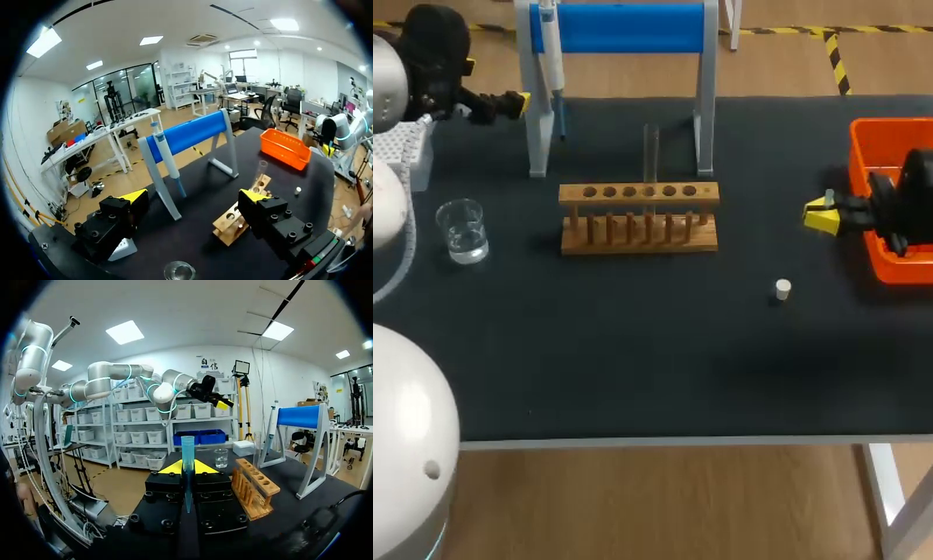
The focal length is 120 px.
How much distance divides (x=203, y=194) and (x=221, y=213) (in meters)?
0.103

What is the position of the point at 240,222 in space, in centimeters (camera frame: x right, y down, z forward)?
(14.4, 23.0, 30.5)

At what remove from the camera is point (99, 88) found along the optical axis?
12.422ft

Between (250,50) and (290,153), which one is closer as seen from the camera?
(290,153)

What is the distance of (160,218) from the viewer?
366mm

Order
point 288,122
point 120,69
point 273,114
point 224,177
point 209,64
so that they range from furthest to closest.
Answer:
point 209,64
point 120,69
point 273,114
point 288,122
point 224,177

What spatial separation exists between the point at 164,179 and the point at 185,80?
487.6cm

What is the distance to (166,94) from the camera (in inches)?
183.03

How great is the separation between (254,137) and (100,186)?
212.2 centimetres

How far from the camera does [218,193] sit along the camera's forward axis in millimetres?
435

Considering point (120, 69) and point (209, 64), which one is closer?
point (120, 69)

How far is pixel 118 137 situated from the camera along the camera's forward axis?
282.5 centimetres

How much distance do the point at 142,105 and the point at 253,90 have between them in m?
5.166

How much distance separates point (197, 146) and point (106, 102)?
2386mm

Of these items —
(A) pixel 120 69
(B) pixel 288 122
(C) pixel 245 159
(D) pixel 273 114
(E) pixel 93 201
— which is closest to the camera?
(C) pixel 245 159

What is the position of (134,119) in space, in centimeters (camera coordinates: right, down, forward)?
(-81.4, -36.8, 158.2)

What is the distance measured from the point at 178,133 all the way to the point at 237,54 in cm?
668.4

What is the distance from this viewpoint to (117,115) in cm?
238.6

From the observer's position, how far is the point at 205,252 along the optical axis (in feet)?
0.826

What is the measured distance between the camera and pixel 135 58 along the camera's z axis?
12.927 feet

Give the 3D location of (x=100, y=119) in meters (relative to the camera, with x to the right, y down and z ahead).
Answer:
(-4.089, -1.169, 4.327)

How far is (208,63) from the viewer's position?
478.4cm

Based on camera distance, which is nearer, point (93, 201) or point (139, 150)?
point (93, 201)
